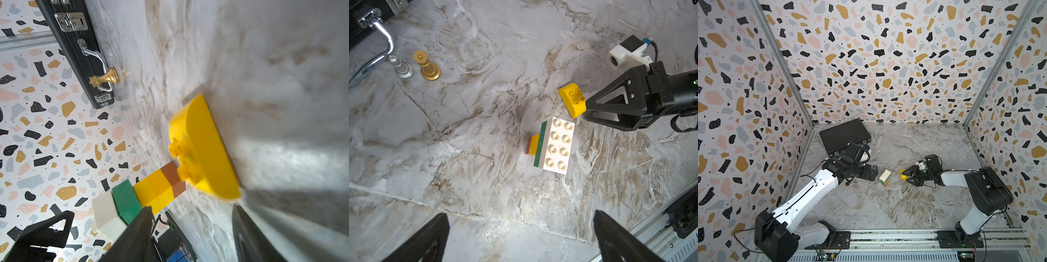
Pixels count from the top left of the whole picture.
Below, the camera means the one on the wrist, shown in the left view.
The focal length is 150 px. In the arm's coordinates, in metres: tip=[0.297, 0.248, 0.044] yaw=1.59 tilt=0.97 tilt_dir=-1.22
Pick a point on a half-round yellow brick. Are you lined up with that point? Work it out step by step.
Half-round yellow brick: pixel (204, 147)
Going straight down, the gripper lands at: (227, 186)
Offset right in the image ≈ -0.012 m
Offset up in the image ≈ 0.038 m
Image right, in the arm's axes = (cos(yaw), sin(yaw)) = (cos(1.59), sin(1.59)) = (-0.019, 1.000)
Image up, in the arm's axes = (-sin(yaw), cos(yaw)) = (-1.000, -0.019)
Move = offset right × image right + offset up × image up = -0.012 × (-0.019, 1.000) + 0.038 × (-1.000, -0.019) = (-0.038, -0.013) m
Target = tip + move = (0.297, 0.248) + (-0.038, -0.013) = (0.259, 0.235) m
Length of the move = √((-0.038)² + (-0.013)²) = 0.040 m
Lined up (within 0.02 m)? 0.040 ≥ 0.02, so no
